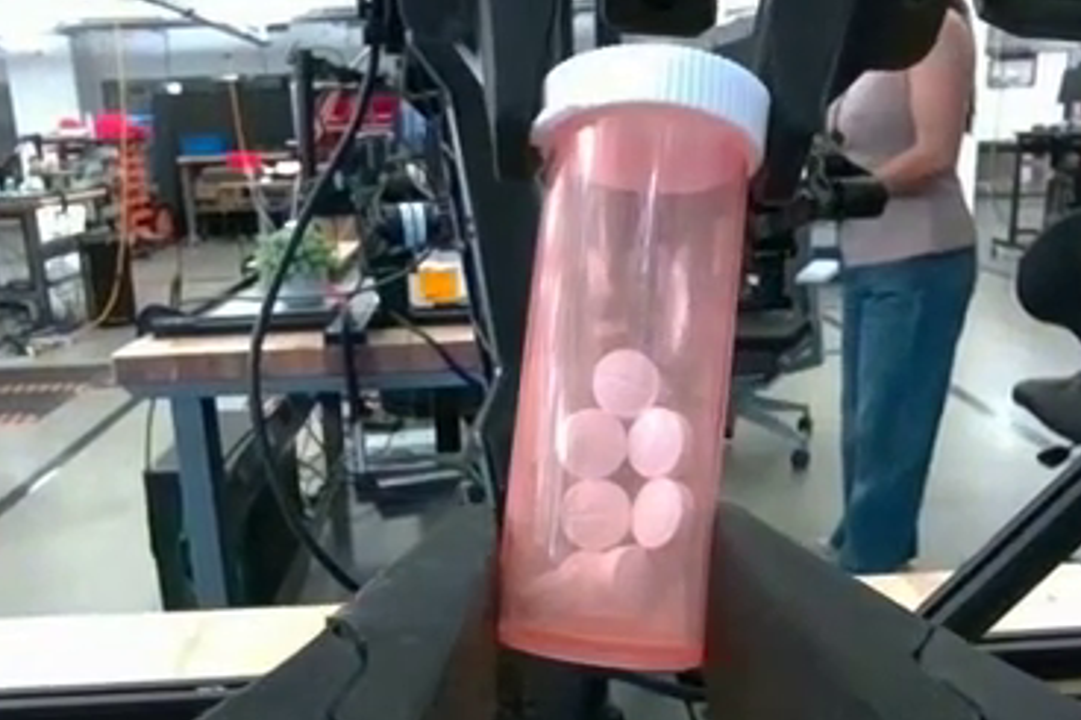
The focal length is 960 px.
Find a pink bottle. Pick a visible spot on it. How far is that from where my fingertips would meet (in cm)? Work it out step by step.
Where the fingertips would meet: pixel (614, 553), depth ≈ 11.0 cm
Pink bottle: pixel (653, 119), depth ≈ 11.2 cm
Ahead = object depth - fingertip depth = 11.2 - 11.0 = 0.2 cm
Right of the fingertips ≈ 0.5 cm
Down from the fingertips ≈ -5.1 cm
Distance = √(ahead² + right² + down²) = √(0.2² + 0.5² + (-5.1)²) = 5.1 cm
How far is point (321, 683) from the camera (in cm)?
6.5
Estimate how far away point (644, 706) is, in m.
0.45
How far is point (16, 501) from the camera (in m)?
3.02
